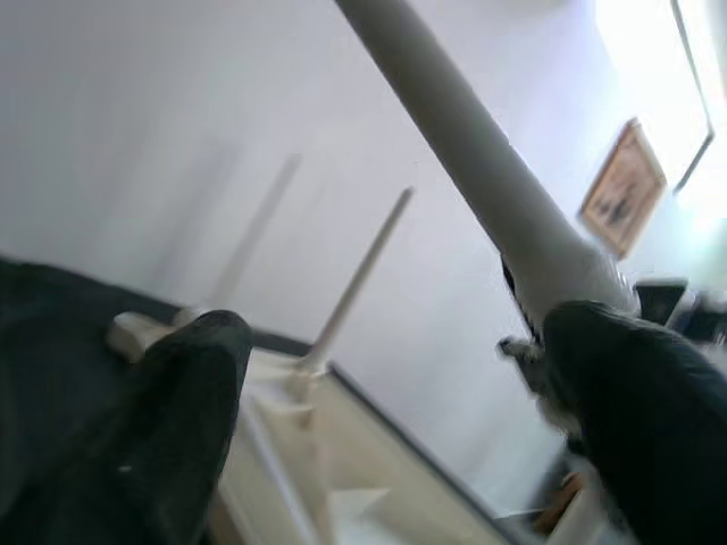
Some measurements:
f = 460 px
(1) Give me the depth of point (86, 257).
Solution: 74.3 centimetres
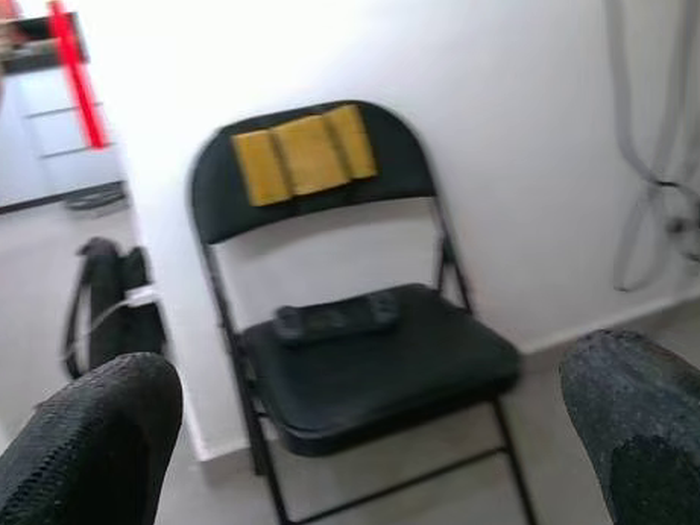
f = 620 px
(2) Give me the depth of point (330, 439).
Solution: 80.1 centimetres
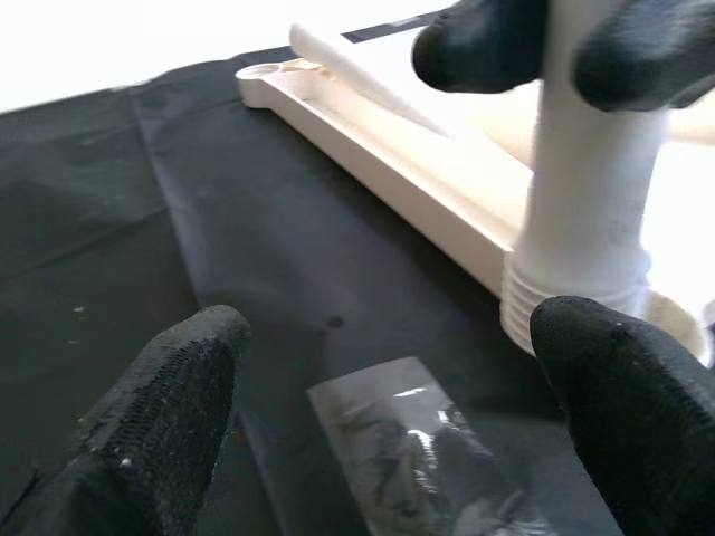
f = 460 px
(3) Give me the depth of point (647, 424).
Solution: 6.5 centimetres
